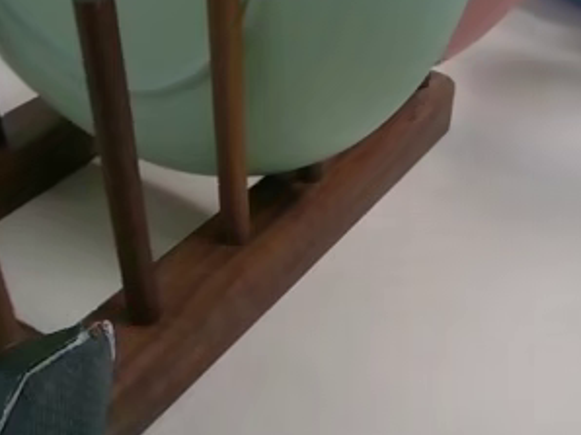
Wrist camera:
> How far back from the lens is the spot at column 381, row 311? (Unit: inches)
8.5 in.
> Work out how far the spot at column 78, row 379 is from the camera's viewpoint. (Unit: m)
0.089 m.
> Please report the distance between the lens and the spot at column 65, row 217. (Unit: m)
0.252 m.
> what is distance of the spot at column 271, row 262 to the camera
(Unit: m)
0.212 m.
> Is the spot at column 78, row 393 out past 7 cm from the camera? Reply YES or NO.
YES.
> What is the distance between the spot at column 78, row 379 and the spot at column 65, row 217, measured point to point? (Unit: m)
0.170 m.
